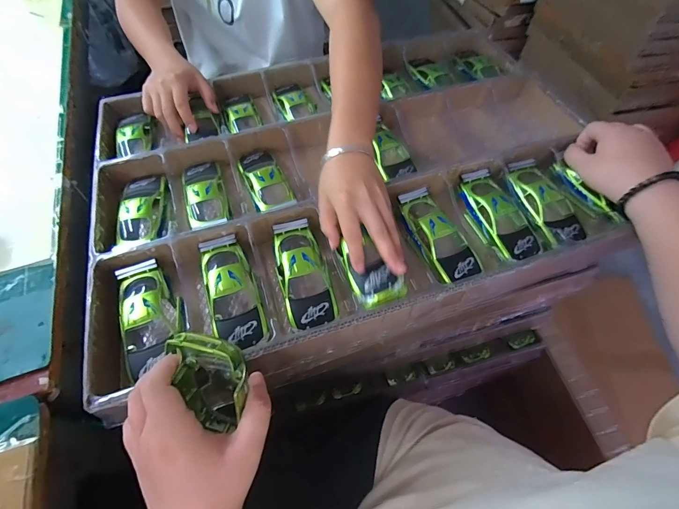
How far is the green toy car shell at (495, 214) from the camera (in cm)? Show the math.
Opposite edges: (463, 173), (526, 258)
Actual size ≈ 13.3 cm
Size in the image = √((526 − 463)² + (258 − 173)²) = 106 px
Focal length ≈ 350 px
Depth = focal length × actual size ÷ size in the image = 350 × 13.3 ÷ 106 = 43.9 cm
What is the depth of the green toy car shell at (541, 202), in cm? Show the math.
Opposite edges: (516, 161), (573, 242)
Actual size ≈ 12.6 cm
Size in the image = √((573 − 516)² + (242 − 161)²) = 99 px
Depth = focal length × actual size ÷ size in the image = 350 × 12.6 ÷ 99 = 44.5 cm
